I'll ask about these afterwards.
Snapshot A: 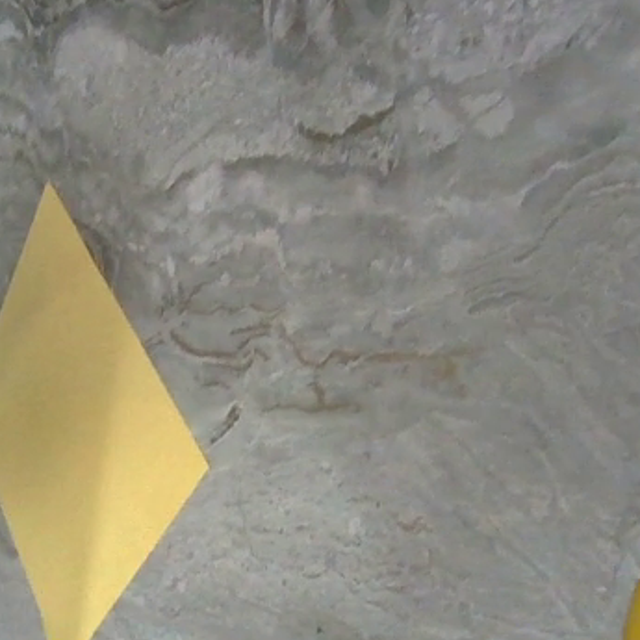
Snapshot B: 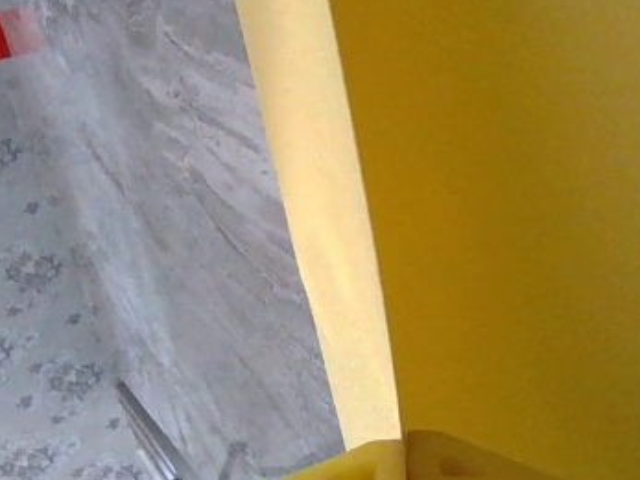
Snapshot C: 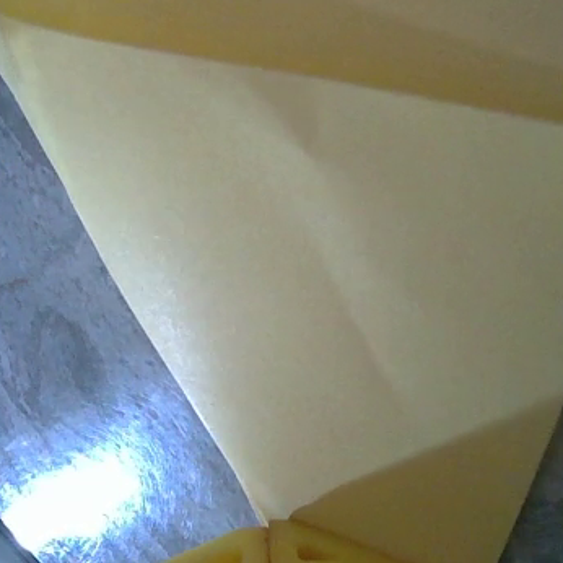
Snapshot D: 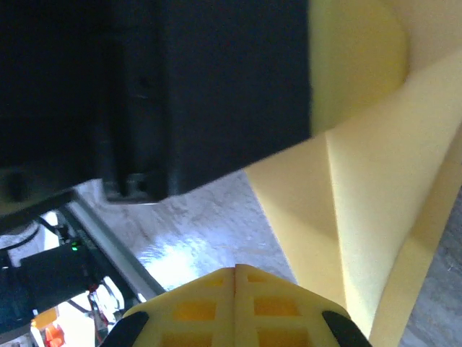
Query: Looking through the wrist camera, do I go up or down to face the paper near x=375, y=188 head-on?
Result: Up.
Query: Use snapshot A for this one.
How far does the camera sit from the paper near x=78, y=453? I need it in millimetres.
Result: Approx. 371 millimeters.
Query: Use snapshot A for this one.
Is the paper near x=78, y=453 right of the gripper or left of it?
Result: Left.
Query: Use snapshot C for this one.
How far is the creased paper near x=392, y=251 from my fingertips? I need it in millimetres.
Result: Approx. 53 millimeters.
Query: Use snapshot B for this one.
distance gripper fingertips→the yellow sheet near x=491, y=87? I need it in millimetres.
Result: Approx. 51 millimeters.
